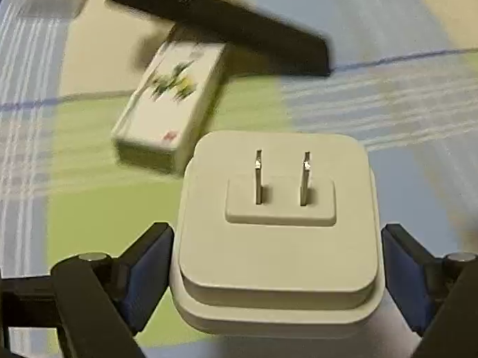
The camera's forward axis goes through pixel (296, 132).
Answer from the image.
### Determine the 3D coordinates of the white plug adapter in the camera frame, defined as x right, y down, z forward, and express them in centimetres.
-0.1, 3.0, 13.2

